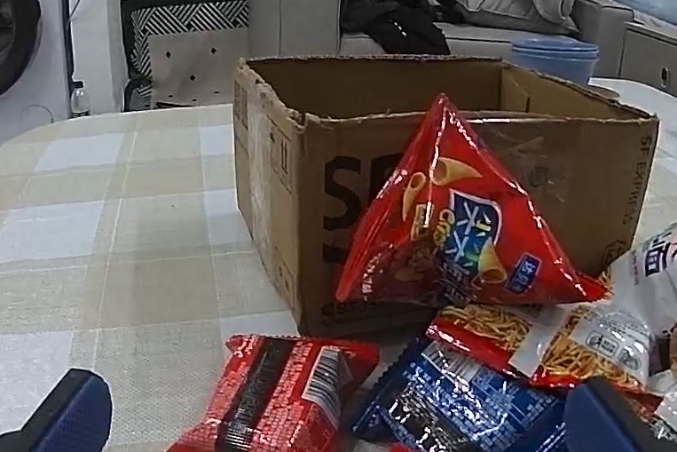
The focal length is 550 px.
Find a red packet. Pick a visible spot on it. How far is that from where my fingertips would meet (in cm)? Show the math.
Where the fingertips would meet: at (340, 362), depth ≈ 13.1 cm
Red packet: at (449, 228), depth ≈ 24.0 cm
Ahead = object depth - fingertip depth = 24.0 - 13.1 = 10.9 cm
Right of the fingertips ≈ 4.8 cm
Down from the fingertips ≈ -3.0 cm
Straight-line distance = √(ahead² + right² + down²) = √(10.9² + 4.8² + (-3.0)²) = 12.3 cm
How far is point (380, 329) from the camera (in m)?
0.328
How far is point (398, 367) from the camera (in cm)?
26.9
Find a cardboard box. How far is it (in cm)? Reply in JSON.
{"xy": [320, 128], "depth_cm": 26.3}
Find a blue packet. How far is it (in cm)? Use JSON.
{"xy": [444, 405], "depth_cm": 24.0}
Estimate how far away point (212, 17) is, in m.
2.774
